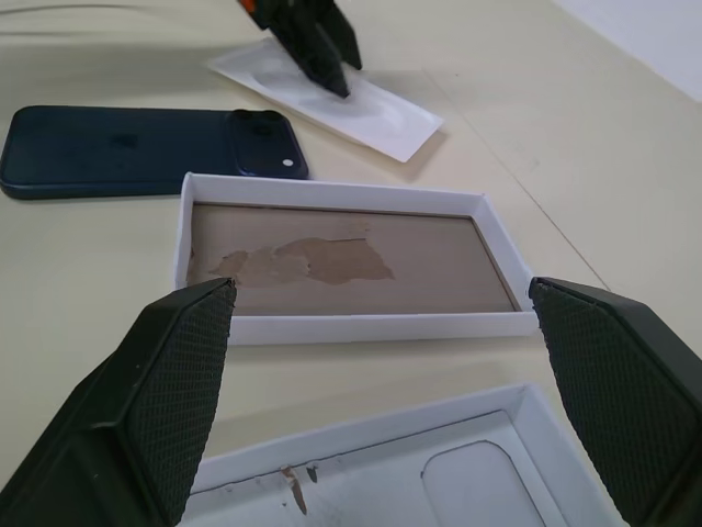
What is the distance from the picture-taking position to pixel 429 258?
0.247m

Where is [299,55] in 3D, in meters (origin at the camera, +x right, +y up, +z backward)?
(-0.033, 0.152, -0.314)

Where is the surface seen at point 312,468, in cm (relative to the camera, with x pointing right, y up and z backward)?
(-1.2, -7.6, -16.0)

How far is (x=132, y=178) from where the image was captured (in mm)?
236

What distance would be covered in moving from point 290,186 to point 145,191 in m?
0.080

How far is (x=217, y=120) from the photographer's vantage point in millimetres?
285

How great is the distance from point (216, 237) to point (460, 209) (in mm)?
152

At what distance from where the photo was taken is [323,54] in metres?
0.311

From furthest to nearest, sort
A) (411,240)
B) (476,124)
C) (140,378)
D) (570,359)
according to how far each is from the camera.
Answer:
(476,124), (411,240), (570,359), (140,378)

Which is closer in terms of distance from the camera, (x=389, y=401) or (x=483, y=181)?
(x=389, y=401)

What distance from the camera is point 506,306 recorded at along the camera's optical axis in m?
0.232

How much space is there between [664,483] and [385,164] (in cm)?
26.6

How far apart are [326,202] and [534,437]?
0.162 meters

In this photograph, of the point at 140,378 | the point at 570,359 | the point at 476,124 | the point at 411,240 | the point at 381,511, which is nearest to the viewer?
the point at 140,378

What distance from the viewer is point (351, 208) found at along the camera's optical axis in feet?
0.866

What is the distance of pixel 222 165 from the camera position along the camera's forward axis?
10.17 inches

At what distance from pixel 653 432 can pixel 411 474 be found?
0.386 ft

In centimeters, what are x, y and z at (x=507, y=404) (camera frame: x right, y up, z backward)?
(7.0, -6.1, -18.7)

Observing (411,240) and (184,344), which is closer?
(184,344)

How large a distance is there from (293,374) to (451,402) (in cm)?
6.6

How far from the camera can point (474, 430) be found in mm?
180

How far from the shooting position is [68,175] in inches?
9.01

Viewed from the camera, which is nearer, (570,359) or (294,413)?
(570,359)
